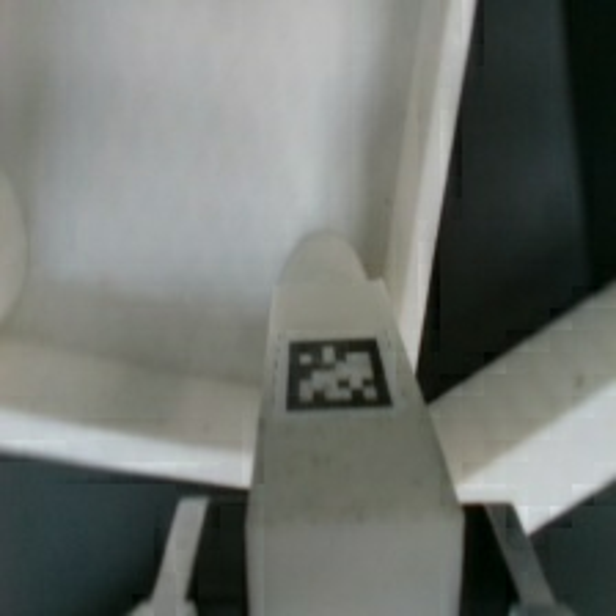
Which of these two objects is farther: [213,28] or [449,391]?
[449,391]

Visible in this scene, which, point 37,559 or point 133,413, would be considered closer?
point 133,413

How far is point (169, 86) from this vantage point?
0.445ft

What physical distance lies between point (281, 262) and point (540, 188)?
0.090 meters

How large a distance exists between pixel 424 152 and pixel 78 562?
156 millimetres

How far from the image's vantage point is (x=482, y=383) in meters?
0.159

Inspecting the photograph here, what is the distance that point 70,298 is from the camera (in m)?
0.148

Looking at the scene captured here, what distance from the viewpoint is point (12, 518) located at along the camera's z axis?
0.166 m

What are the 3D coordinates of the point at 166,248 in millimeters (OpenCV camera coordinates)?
(-49, -10, 146)

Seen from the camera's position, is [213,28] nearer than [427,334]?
Yes

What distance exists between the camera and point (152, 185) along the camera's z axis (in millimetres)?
142

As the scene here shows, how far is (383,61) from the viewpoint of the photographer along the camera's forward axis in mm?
137

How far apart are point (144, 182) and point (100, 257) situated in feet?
0.070

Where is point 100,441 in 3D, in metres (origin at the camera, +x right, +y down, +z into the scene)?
(-0.067, 0.024, 0.137)

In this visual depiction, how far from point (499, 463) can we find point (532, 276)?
43mm

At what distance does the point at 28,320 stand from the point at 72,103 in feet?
0.153

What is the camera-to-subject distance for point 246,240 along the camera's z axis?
5.78 inches

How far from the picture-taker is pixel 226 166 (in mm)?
142

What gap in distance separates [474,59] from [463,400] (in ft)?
0.219

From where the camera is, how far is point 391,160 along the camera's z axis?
5.66 inches

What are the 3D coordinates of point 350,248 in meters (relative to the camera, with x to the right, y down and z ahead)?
(0.013, -0.011, 0.149)
